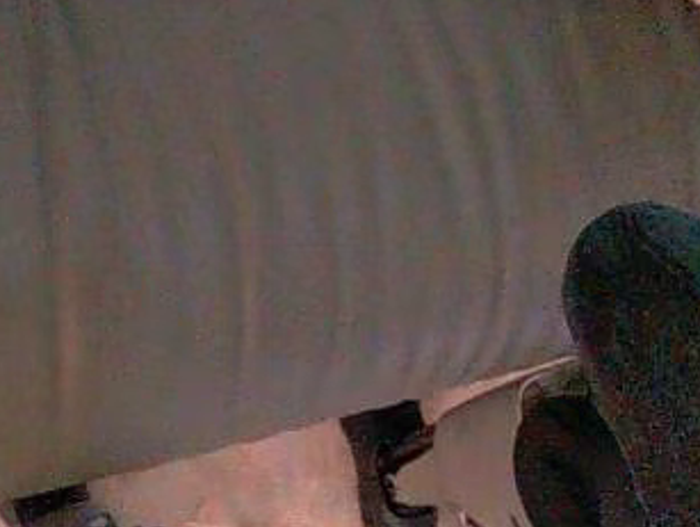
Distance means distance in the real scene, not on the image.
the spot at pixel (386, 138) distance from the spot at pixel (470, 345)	9.2cm
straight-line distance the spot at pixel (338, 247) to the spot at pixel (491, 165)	6.8cm
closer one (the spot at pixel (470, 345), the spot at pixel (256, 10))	the spot at pixel (256, 10)
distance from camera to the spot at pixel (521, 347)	38.8cm
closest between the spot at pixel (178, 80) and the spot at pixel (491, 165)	the spot at pixel (178, 80)
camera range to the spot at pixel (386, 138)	33.2cm
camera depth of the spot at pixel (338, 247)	32.7cm
